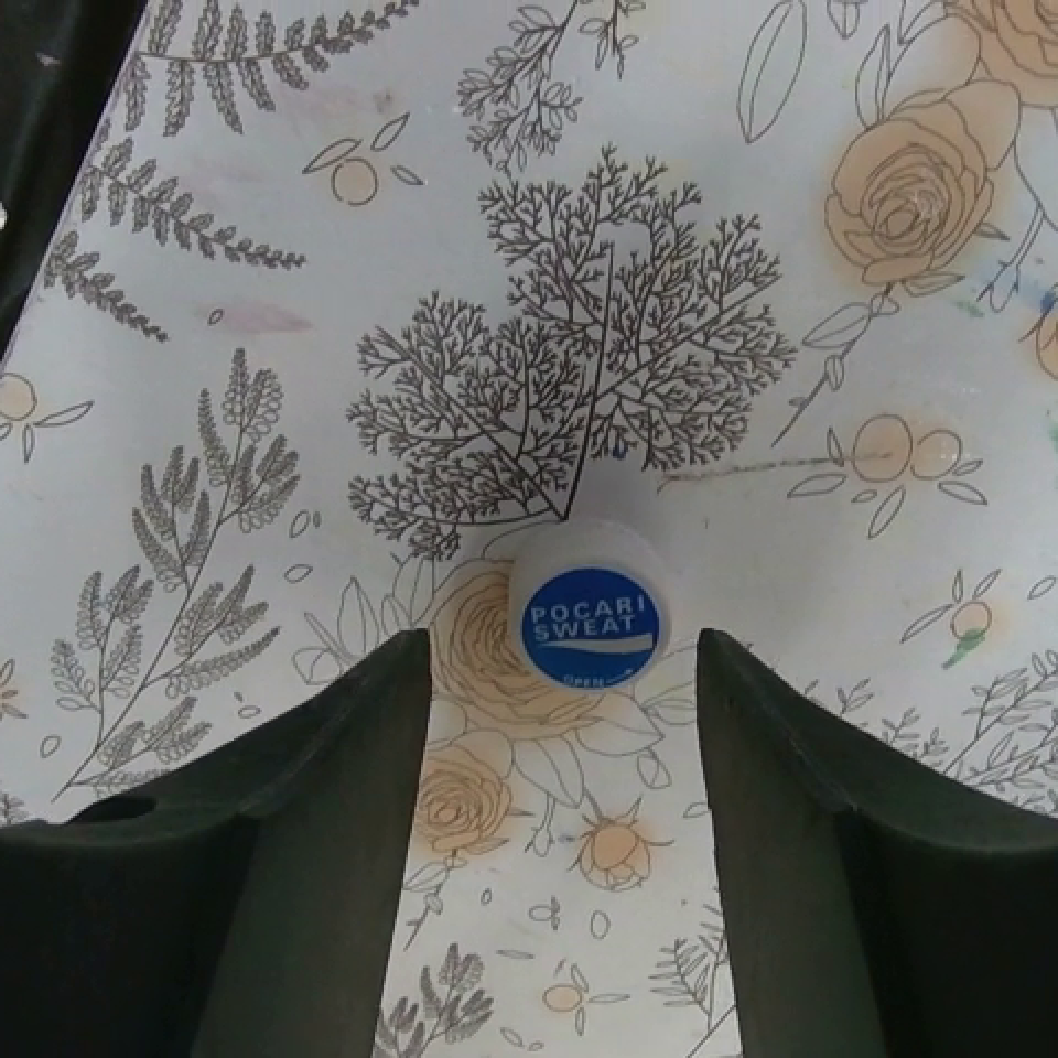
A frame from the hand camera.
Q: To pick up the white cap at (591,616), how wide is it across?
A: The real width of the white cap at (591,616) is roughly 2.8 cm.
